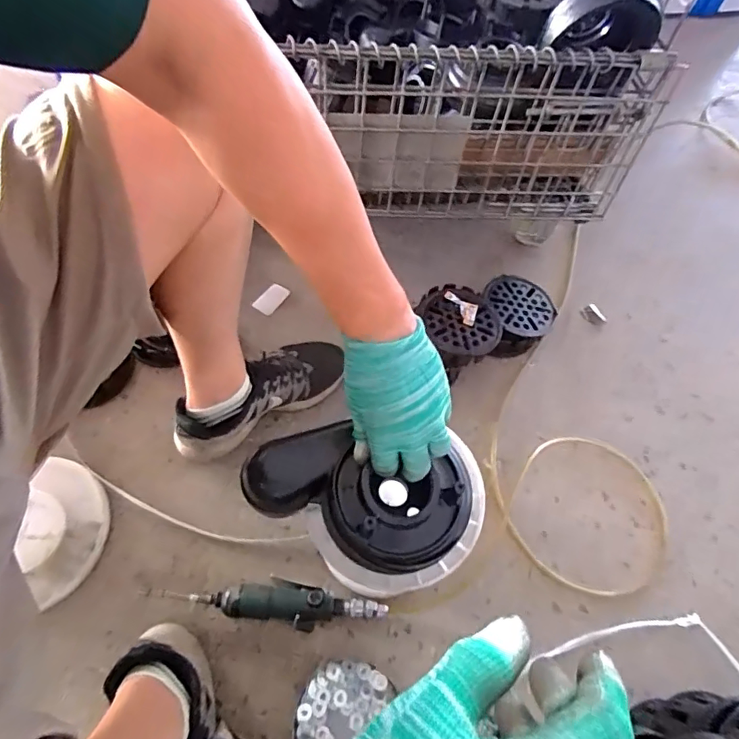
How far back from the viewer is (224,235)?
0.506 metres

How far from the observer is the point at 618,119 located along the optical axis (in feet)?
2.222

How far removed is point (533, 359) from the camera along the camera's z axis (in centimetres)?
86.2

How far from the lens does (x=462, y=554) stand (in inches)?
19.53

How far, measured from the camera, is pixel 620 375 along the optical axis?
84.8cm

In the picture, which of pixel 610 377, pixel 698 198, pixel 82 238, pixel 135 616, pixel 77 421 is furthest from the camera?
pixel 698 198

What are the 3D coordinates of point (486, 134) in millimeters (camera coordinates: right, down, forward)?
(169, -337, 701)

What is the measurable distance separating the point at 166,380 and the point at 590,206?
753mm

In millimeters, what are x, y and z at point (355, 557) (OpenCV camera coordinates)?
(-13, 183, 475)

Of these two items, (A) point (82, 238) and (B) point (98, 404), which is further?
(B) point (98, 404)

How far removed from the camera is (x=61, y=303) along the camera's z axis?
41.8 centimetres

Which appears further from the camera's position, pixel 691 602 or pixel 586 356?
pixel 586 356

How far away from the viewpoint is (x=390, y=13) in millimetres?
888

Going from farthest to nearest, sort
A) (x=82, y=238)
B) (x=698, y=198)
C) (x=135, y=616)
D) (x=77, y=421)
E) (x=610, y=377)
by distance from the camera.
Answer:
(x=698, y=198)
(x=610, y=377)
(x=77, y=421)
(x=135, y=616)
(x=82, y=238)

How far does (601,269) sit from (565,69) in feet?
1.310

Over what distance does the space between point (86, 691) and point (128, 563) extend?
146mm

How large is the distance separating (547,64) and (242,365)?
21.48 inches

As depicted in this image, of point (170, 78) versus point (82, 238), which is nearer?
point (170, 78)

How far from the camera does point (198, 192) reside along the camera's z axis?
0.470 m

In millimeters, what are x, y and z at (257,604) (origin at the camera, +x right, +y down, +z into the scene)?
(-147, 308, 640)

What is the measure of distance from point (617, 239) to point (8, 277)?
94.5 cm

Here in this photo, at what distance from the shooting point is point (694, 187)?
3.250 ft

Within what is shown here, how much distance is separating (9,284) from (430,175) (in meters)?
0.560
